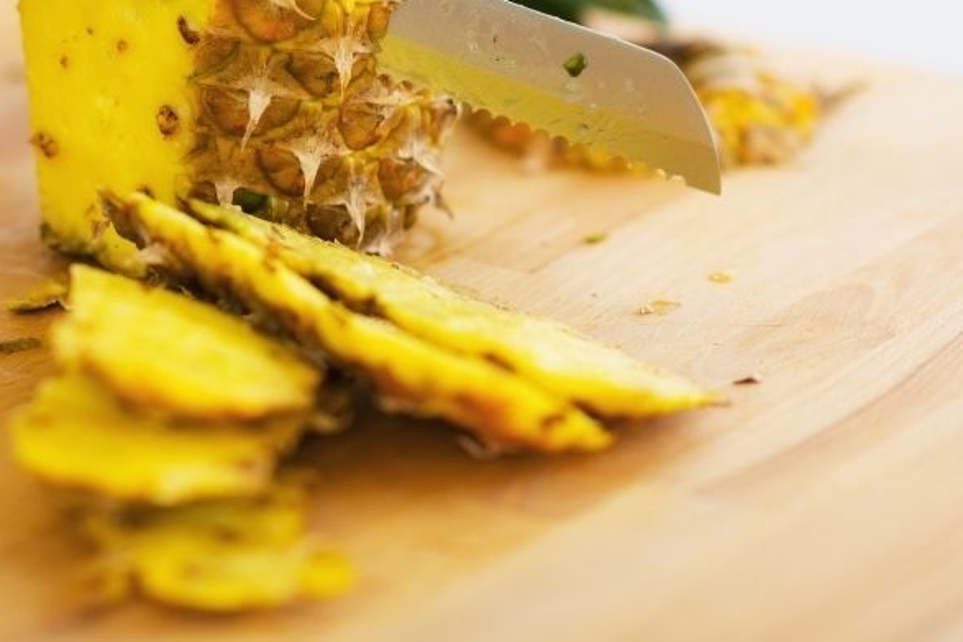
the sliced pineapple peel located at (473, 322) camera depth = 69.9cm
the spot at (230, 304) distance to camera = 70.1cm
range offset the spot at (660, 252) behind the spot at (155, 399) = 16.0cm
